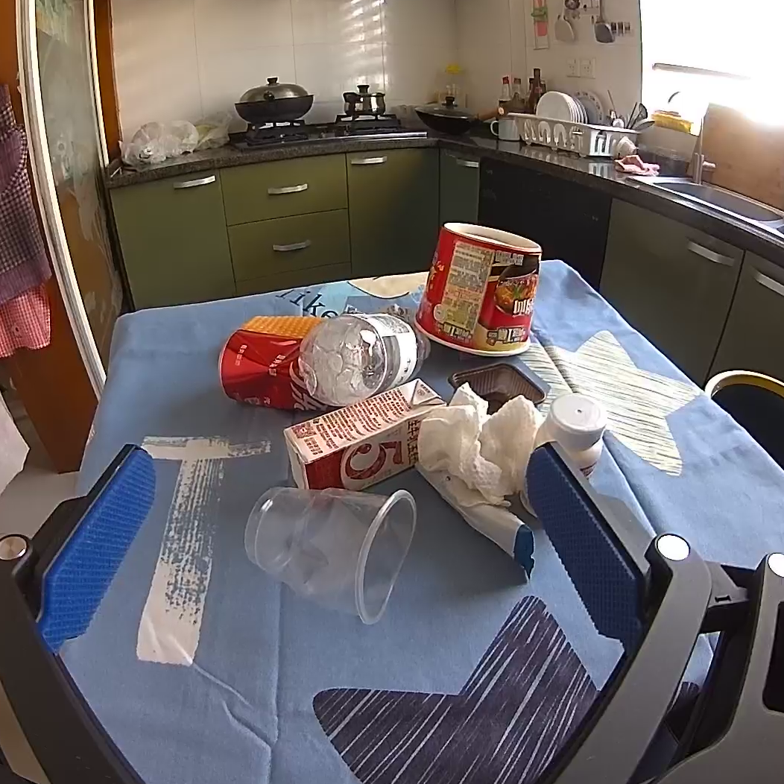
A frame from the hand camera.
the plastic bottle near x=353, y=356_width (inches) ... 2.4
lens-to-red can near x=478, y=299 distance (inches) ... 16.4
